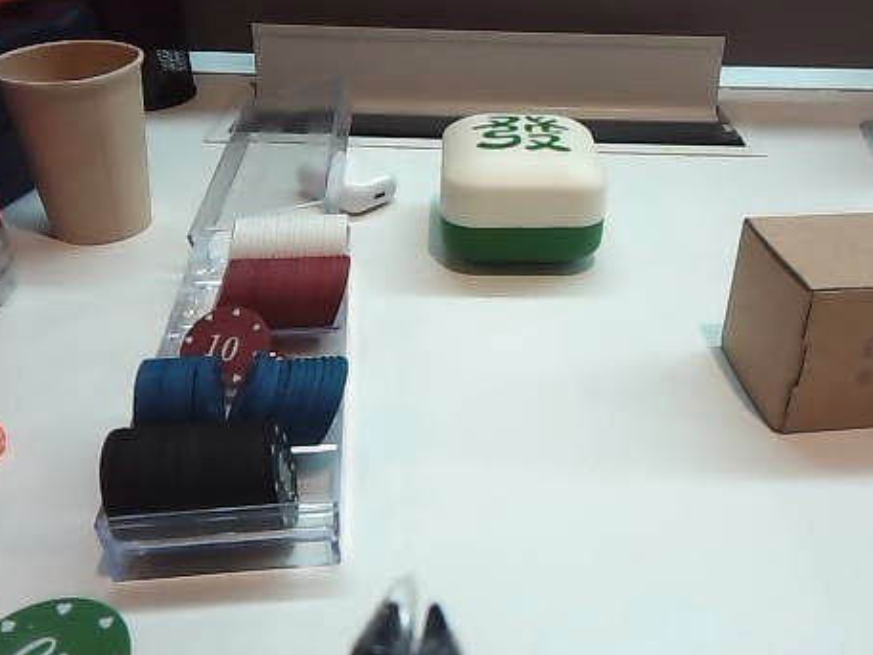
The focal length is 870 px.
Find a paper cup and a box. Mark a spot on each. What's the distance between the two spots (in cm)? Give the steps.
Paper cup: pixel (69, 92), depth ≈ 43.1 cm
Box: pixel (870, 318), depth ≈ 33.3 cm
Difference across the image ≈ 36.9 cm
Depth difference = 43.1 - 33.3 = 9.8 cm
Straight-line distance = sqrt(difference across the image^2 + depth difference^2) = sqrt(36.9^2 + 9.8^2) = 38.2 cm
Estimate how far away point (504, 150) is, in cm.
45.1
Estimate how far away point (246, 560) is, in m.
0.291
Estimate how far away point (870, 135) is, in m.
0.658
